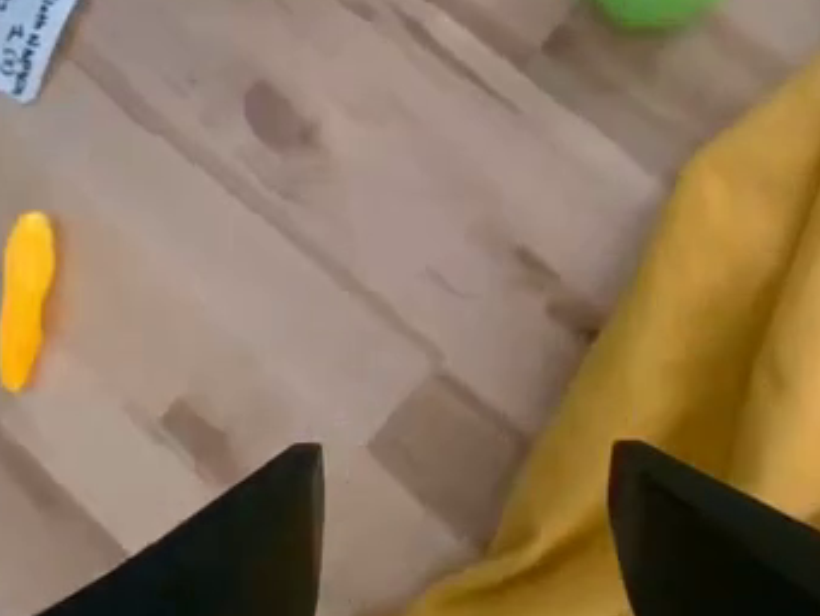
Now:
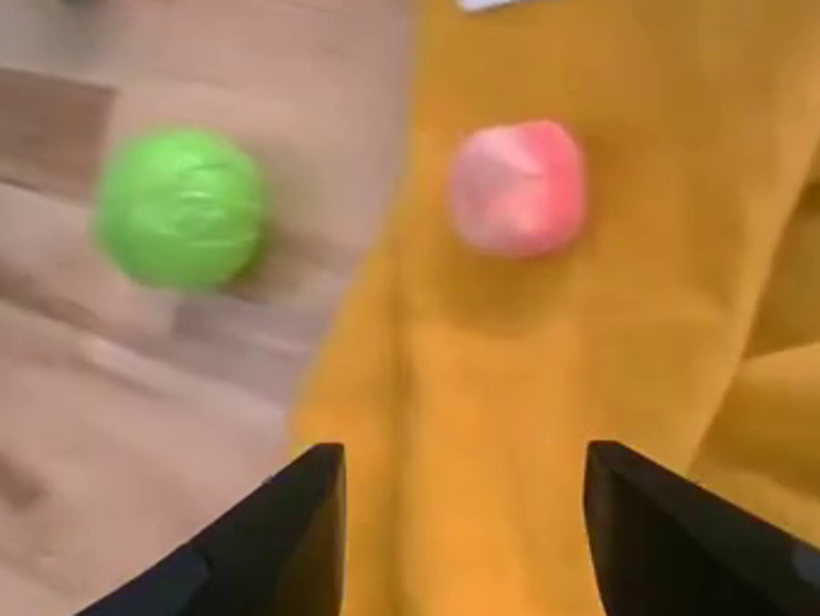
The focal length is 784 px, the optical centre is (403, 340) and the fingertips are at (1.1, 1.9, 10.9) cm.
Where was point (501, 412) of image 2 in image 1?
out of view
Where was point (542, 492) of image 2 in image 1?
out of view
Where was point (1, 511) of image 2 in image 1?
[251, 141]
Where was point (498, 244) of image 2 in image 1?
out of view
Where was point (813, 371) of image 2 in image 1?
out of view
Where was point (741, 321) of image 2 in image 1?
out of view
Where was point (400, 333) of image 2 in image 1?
out of view
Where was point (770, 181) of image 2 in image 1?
out of view
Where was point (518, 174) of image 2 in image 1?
out of view
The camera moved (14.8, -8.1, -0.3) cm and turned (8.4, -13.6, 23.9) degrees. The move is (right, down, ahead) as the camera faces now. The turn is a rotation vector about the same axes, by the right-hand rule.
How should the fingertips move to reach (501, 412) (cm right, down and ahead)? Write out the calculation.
In image 1: out of view, so can't triangulate
Depth: about 19.0 cm
Right of the camera = (x - centre x) * depth / focal length = (501 - 403) * 19.0 / 784 = 2.4 cm
Down from the camera = (y - centre y) * depth / focal length = (412 - 340) * 19.0 / 784 = 1.7 cm
Offset = (right, down, depth) - fingertips = (2.4, 1.7, 19.0) - (1.1, 1.9, 10.9) = (1.3, -0.2, 8.1) cm
If I closed now, would that point be between the fingertips? no
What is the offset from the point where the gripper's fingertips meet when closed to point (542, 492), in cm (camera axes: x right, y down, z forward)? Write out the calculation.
In image 1: out of view, so can't triangulate
Depth: about 18.7 cm
Right of the camera = (x - centre x) * depth / focal length = (542 - 403) * 18.7 / 784 = 3.3 cm
Down from the camera = (y - centre y) * depth / focal length = (492 - 340) * 18.7 / 784 = 3.6 cm
Offset = (right, down, depth) - fingertips = (3.3, 3.6, 18.7) - (1.1, 1.9, 10.9) = (2.2, 1.7, 7.8) cm
If I closed now, would that point be between the fingertips? no
